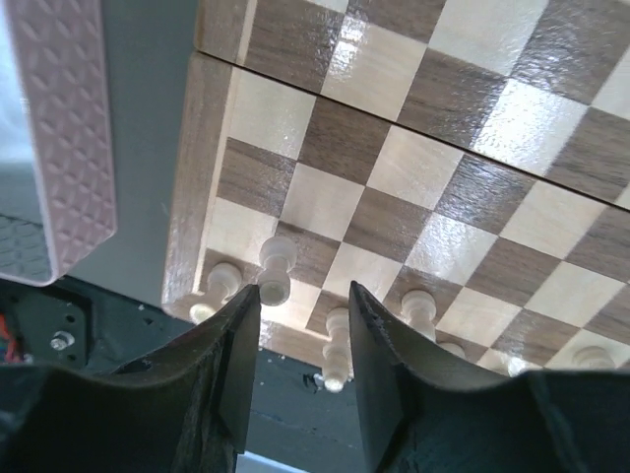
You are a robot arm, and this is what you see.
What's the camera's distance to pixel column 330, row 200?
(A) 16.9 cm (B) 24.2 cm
A
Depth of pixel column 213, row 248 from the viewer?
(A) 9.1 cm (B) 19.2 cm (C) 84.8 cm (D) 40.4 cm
B
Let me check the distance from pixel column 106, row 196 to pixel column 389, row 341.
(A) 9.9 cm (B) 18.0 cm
B
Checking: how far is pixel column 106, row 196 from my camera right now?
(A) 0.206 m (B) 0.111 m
A
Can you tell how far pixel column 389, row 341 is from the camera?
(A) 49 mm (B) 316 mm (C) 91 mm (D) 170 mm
C
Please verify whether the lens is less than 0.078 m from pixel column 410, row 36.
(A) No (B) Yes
A
